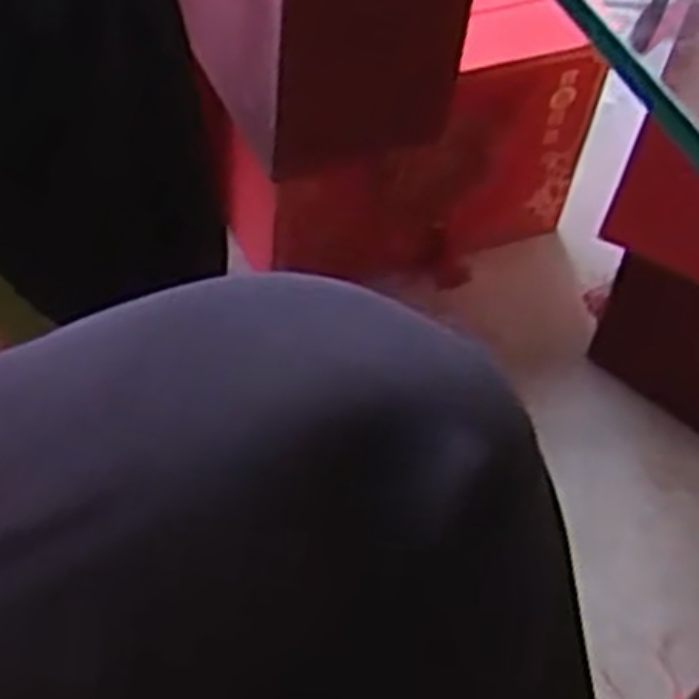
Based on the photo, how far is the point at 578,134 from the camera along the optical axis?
3.028 feet

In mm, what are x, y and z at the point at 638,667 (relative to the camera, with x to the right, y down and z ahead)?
(178, 198, 730)

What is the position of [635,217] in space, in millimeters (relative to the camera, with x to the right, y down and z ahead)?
(162, -76, 671)

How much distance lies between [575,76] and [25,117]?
51.0 cm

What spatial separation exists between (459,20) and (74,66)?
0.302 meters

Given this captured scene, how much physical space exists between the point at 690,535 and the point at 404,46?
37.6 centimetres

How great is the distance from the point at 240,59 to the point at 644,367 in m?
0.392

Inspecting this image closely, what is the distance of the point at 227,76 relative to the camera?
0.722 metres

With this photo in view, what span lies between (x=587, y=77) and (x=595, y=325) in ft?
0.614

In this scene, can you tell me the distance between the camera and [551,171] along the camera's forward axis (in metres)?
0.951

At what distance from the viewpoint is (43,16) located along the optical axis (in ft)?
1.495

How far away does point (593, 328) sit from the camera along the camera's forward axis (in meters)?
0.905

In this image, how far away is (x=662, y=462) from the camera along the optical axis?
840 mm

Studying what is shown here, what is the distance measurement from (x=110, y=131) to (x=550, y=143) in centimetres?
52.3

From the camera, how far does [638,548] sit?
2.584 ft

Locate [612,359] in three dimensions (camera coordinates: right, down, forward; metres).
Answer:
(0.198, 0.007, 0.892)

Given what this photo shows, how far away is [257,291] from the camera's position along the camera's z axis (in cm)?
24.0

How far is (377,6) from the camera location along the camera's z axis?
696mm
